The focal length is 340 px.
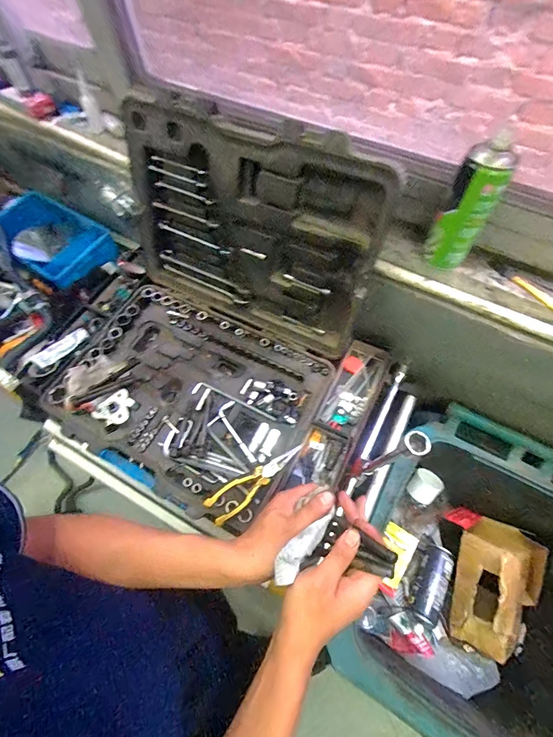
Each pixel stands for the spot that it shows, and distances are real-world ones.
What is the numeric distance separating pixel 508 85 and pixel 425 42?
31.8cm

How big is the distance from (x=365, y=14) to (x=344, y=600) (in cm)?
176.2

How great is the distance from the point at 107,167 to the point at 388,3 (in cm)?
120.5

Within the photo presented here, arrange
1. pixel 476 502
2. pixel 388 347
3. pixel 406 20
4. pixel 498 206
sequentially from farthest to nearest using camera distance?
pixel 406 20 → pixel 476 502 → pixel 388 347 → pixel 498 206

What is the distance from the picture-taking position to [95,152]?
73.9 cm

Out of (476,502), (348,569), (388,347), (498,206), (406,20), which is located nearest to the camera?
(348,569)

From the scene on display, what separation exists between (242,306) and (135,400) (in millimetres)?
292

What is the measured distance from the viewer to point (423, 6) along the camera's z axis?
118.2cm

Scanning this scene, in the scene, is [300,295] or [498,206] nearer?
[498,206]

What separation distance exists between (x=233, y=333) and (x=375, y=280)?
0.32 metres

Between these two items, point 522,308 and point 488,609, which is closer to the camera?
point 522,308

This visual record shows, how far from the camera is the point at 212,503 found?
555mm

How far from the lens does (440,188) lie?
1.728 ft

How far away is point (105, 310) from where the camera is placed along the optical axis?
78.0cm

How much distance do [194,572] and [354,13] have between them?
1.83 m

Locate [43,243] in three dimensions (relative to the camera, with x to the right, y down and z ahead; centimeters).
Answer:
(-72.2, -38.8, 105.9)

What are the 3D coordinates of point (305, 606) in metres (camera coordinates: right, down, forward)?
(0.029, 0.235, 0.338)

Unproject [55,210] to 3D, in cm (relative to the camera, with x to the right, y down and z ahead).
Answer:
(-62.1, -44.4, 96.1)

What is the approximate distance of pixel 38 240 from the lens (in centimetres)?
104.8

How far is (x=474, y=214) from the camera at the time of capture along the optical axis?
18.48 inches

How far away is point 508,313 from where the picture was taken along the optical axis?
1.741 feet

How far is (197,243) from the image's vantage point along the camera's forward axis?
2.329ft
